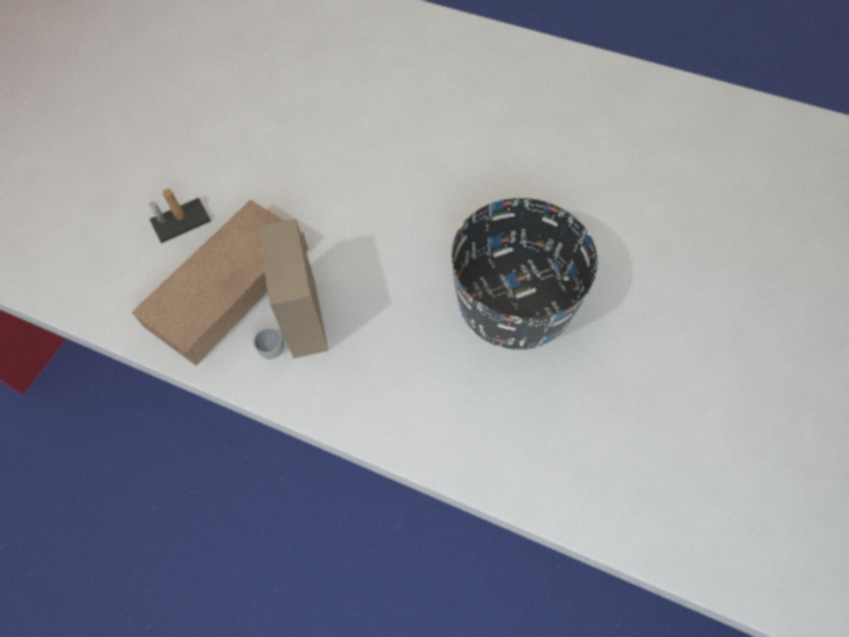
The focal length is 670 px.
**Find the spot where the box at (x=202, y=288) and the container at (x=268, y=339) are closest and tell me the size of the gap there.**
3.7 cm.

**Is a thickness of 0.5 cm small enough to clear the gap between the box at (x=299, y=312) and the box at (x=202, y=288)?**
Yes.

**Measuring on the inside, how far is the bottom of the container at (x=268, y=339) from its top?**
1.5 cm.

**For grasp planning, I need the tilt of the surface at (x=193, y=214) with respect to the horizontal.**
0°.

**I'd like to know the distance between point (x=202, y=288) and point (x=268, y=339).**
9.4 cm.

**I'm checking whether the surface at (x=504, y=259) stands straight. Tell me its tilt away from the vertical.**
90°.

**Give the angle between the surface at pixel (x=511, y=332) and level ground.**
84°.

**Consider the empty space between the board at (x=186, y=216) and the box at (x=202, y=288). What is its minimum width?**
4.3 cm.

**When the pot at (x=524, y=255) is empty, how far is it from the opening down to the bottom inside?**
8.4 cm.

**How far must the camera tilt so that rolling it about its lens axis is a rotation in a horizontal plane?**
29°.

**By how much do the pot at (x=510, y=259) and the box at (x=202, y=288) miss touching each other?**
18.6 cm.

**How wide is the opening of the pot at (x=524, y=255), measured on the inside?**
15.3 cm.

